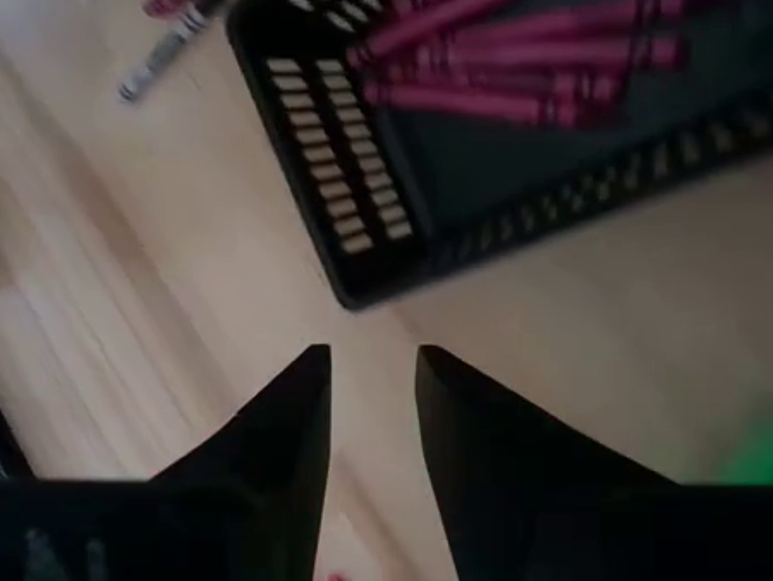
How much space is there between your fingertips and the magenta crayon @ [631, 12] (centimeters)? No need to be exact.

14 cm

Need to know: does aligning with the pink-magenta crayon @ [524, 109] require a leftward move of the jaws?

nope

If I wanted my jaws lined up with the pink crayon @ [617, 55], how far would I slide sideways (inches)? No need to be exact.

right: 3 in

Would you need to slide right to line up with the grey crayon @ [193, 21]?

nope

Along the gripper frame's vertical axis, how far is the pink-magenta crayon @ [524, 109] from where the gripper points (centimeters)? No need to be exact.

up: 4 cm

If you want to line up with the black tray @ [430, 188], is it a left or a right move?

right

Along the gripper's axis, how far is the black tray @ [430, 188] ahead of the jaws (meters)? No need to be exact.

0.12 m

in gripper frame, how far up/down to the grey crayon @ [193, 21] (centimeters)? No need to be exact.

up: 8 cm

